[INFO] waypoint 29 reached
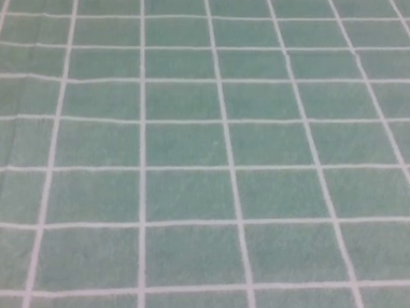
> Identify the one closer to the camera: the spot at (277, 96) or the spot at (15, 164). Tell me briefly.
The spot at (15, 164) is closest.
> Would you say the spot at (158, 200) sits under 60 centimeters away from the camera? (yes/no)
yes
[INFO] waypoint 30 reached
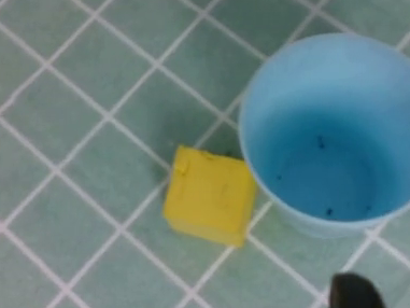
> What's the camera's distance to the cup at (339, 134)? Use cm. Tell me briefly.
It's 35.0 centimeters away.
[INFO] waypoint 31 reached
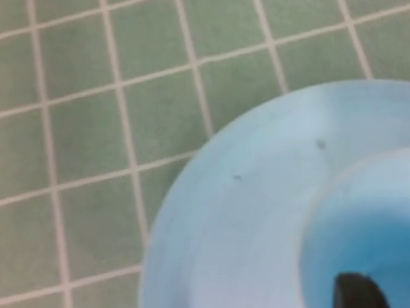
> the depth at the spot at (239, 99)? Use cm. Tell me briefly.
33.8 centimeters from the camera.
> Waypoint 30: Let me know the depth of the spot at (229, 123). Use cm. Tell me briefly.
I'd estimate 37.2 centimeters.
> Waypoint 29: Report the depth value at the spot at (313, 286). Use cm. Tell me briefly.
Approximately 30.7 centimeters.
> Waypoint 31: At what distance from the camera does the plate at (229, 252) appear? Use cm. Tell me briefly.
I'd say 30.4 centimeters.
